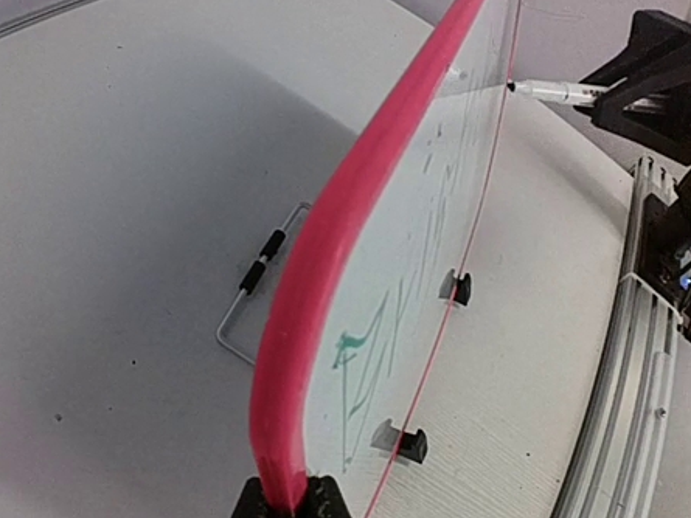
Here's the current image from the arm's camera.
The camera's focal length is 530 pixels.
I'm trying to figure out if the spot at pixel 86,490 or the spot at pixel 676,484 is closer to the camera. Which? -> The spot at pixel 86,490
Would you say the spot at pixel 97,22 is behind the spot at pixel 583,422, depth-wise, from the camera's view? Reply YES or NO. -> YES
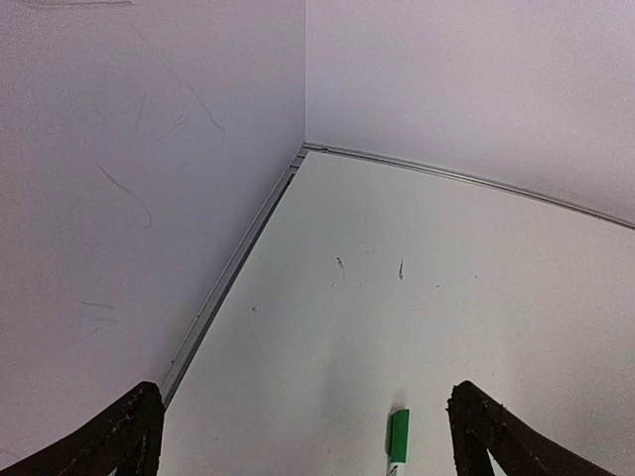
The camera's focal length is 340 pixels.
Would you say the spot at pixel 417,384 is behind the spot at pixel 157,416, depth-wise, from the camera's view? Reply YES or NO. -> YES
